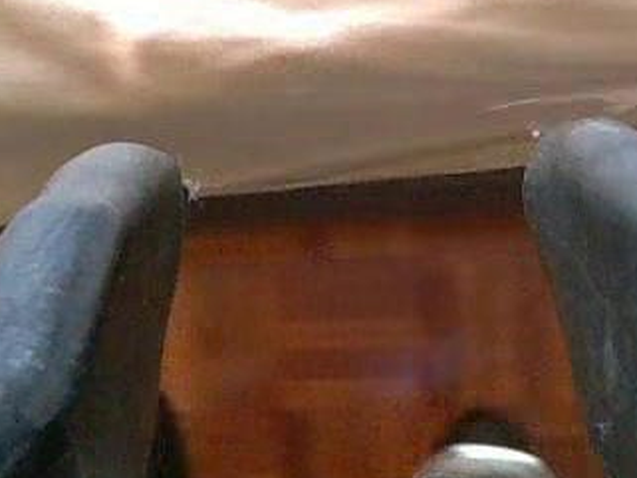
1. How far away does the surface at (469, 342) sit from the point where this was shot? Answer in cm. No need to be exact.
About 70cm.
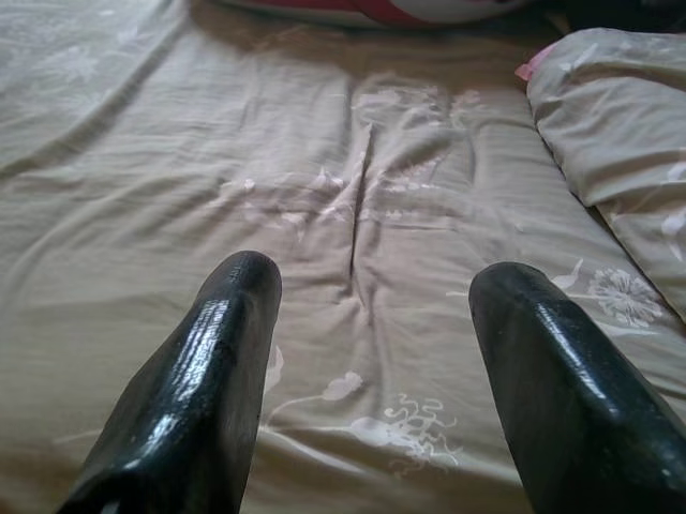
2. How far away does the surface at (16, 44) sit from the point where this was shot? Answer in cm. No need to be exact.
About 58cm.
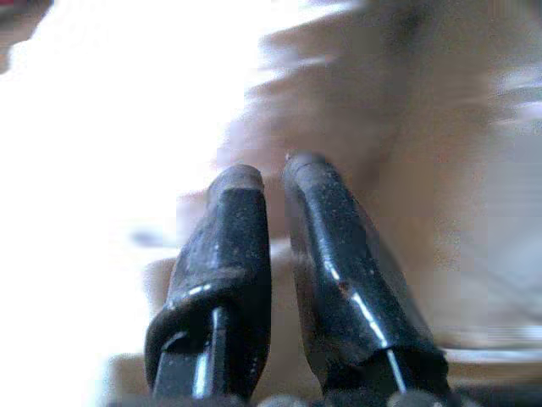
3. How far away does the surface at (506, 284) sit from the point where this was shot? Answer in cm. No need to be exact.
About 26cm.
